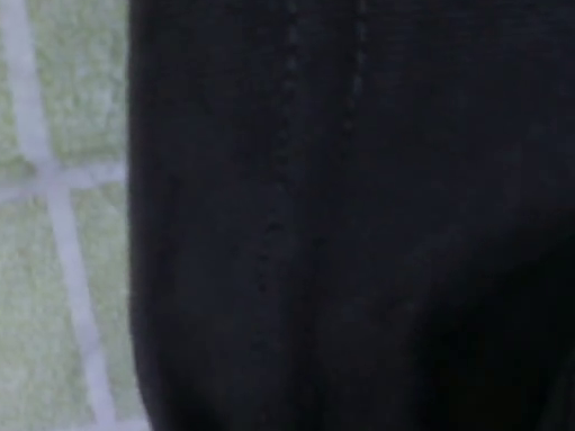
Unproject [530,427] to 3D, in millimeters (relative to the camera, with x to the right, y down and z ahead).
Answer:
(32, 29, 141)

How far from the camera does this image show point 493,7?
0.367 feet

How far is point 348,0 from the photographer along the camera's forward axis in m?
0.11

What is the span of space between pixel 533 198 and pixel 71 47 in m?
0.06

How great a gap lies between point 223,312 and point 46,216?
2.4 centimetres

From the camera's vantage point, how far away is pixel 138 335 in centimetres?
12.4

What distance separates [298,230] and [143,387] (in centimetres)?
3.0

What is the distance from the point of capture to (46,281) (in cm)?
12.4

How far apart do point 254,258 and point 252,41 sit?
26mm

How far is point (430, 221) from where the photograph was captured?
12.4 centimetres

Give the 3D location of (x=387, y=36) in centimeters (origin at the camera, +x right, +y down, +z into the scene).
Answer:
(1.0, -1.9, 11.1)

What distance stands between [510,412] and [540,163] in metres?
0.04

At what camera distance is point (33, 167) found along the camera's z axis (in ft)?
0.38

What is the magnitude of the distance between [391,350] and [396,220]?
0.02 m

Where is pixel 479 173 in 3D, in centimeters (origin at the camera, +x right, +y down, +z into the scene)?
(2.2, -0.5, 12.2)

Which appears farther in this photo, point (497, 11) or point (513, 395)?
point (513, 395)

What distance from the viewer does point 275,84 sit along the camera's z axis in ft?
0.36

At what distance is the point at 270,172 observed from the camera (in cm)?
11.5

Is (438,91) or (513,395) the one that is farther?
(513,395)

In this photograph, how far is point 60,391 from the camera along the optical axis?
13.0 cm
